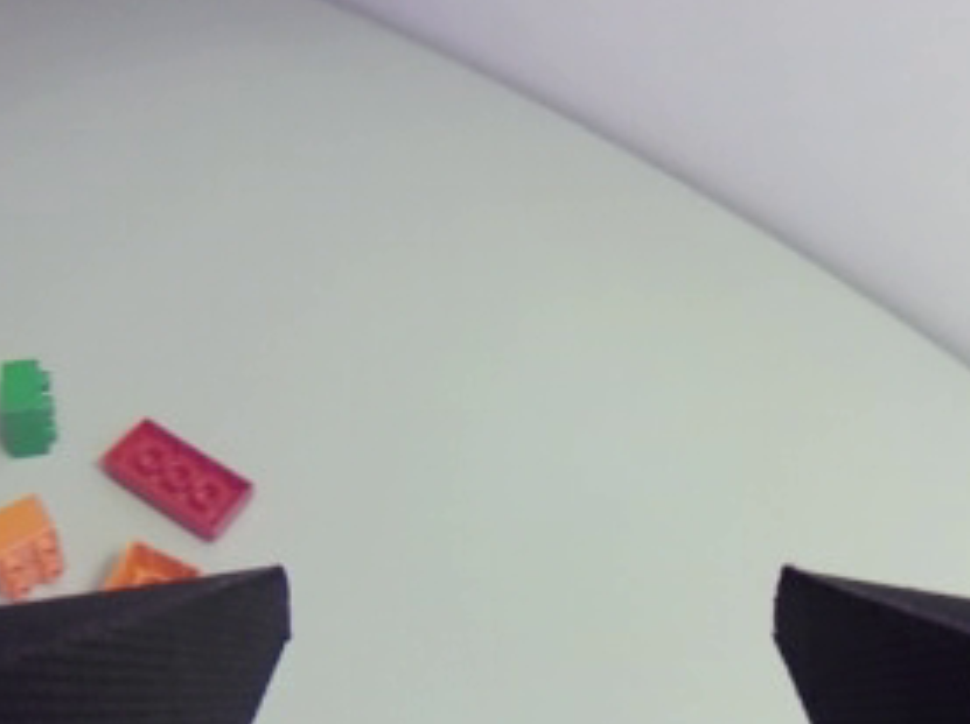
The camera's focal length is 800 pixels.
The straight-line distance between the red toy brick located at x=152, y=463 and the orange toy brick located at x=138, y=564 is 6.0 cm.
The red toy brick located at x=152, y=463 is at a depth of 32.2 cm.
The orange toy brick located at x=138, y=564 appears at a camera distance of 27.6 cm.
